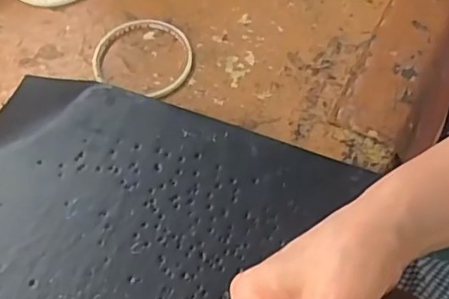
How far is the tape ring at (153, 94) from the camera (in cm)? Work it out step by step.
Edge pixels: (91, 58), (194, 58)
Real span ≈ 8.9 cm
Span in pixels = 194 − 91 = 103 px
Focal length ≈ 590 px
Distance from the camera = focal length × real span ÷ span in pixels = 590 × 8.9 ÷ 103 = 51.0 cm
